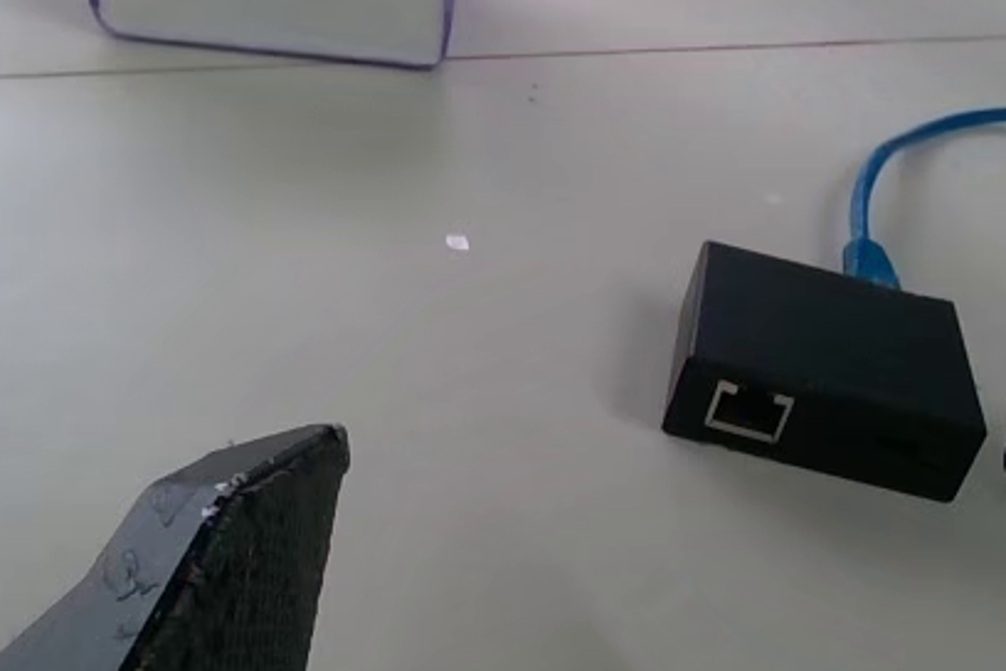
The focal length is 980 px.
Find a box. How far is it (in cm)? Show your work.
Position in the image: (822, 371)
Endpoints: (679, 335), (981, 410)
Size in pixels = sqrt((981 - 679)^2 + (410 - 335)^2) = 311 px
Actual size: about 5.7 cm
Depth = focal length * actual size / size in pixels = 980 * 5.7 / 311 = 18.0 cm
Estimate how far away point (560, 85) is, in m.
0.30
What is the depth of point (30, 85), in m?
0.24
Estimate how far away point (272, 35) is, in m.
0.27
